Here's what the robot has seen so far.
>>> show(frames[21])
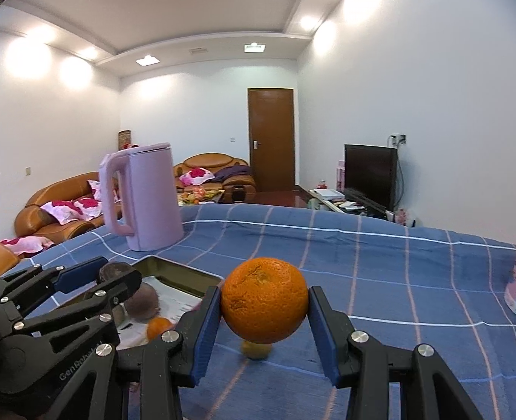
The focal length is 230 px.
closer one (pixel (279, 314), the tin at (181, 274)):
pixel (279, 314)
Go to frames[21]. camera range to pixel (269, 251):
15.9 in
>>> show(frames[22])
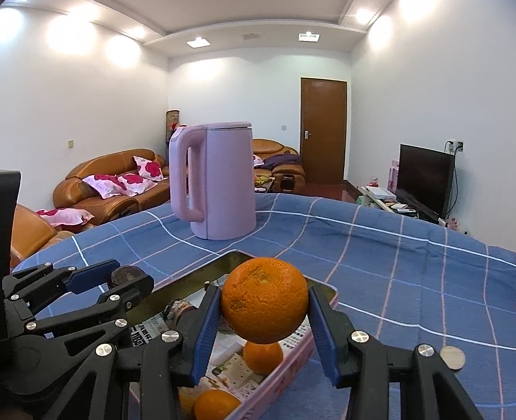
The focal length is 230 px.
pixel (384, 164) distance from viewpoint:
97.8 in
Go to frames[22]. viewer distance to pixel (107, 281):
6.3 in
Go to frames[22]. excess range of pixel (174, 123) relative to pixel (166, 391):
160.1 in
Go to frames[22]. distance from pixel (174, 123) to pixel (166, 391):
185.5 in
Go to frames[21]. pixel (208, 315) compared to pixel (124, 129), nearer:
pixel (208, 315)
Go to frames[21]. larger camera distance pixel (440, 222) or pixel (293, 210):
pixel (440, 222)
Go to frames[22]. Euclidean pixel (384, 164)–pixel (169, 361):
116.1 in
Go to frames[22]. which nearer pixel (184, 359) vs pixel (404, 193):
pixel (184, 359)
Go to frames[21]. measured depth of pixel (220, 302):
4.2 in
